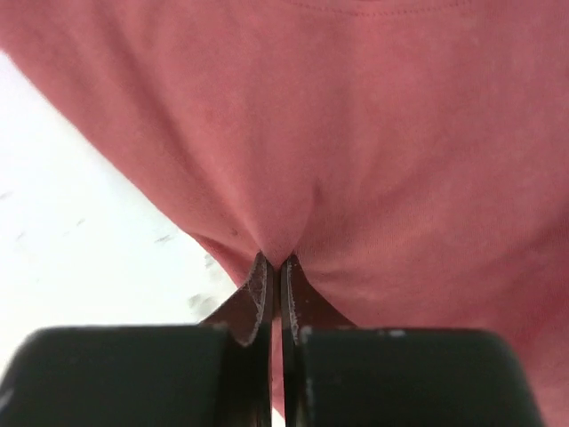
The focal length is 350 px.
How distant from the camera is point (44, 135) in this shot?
0.480 feet

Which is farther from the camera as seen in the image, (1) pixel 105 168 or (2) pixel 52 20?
(1) pixel 105 168

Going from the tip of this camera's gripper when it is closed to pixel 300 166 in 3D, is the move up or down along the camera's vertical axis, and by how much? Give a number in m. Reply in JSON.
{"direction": "up", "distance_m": 0.039}

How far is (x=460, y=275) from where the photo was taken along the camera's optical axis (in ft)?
0.493

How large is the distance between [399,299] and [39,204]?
169 mm

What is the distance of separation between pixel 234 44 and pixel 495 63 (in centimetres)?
9.3

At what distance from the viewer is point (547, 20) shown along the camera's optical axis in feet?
0.381

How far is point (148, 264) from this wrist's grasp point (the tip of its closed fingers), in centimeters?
6.3

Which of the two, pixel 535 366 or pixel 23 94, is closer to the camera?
pixel 23 94

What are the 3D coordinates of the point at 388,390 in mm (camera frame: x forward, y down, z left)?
(30, 15, -9)

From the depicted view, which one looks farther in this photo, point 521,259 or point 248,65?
point 521,259

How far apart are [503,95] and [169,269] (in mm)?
156

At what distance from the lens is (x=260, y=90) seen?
5.07 inches

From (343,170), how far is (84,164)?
0.110 meters

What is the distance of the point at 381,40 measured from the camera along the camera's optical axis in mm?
122

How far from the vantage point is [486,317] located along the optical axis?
0.521ft

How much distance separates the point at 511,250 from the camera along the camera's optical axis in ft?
0.478

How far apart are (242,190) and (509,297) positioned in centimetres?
12.8

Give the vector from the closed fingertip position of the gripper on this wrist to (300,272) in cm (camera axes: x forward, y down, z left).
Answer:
(-3.0, -0.1, -0.8)

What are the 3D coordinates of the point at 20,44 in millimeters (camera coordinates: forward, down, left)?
(128, -63, 97)

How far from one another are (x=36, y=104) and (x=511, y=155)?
191mm

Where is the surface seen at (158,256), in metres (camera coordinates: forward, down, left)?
(0.162, 0.020, 0.058)

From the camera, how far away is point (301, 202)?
0.459 feet

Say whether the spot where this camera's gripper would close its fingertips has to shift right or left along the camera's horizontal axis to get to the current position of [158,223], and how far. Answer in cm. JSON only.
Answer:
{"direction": "left", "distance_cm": 5.4}

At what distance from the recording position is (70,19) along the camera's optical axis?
0.413 ft
